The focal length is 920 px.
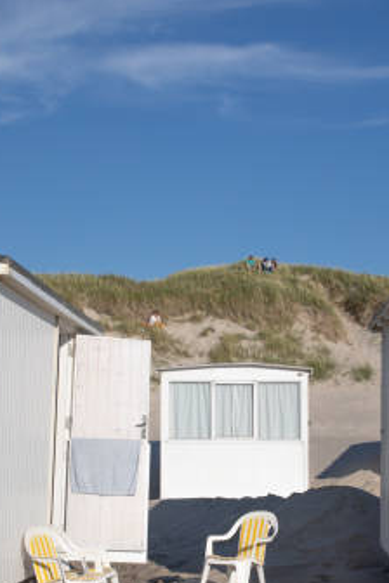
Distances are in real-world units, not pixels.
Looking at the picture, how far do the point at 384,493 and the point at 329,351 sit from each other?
2112 cm

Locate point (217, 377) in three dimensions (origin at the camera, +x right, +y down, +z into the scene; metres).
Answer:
(0.43, 1.59, 16.97)

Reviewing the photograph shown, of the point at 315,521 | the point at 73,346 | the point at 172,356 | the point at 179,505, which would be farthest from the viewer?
the point at 172,356

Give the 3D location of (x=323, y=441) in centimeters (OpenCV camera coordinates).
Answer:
(303, 352, 2130)

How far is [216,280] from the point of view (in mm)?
33464

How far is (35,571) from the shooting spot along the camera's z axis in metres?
7.14

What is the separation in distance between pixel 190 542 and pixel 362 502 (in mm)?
2347

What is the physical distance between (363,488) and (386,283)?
77.6 ft

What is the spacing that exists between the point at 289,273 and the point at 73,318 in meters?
27.2

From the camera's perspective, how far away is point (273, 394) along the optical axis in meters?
17.0

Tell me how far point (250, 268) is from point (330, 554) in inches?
1045

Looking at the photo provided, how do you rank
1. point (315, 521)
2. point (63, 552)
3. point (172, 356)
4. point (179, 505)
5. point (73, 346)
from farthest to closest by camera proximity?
point (172, 356)
point (179, 505)
point (315, 521)
point (73, 346)
point (63, 552)

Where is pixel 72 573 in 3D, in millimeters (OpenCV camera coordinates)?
(-958, 2202, 7089)

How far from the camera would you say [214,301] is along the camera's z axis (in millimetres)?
31782

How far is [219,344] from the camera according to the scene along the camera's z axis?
29.6 m

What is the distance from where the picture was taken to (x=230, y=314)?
103 feet

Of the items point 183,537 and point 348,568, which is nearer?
point 348,568

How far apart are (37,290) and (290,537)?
529cm

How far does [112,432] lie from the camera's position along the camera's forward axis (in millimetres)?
8711

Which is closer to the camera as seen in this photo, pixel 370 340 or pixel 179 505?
pixel 179 505

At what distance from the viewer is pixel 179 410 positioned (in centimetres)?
1698

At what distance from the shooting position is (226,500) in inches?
559
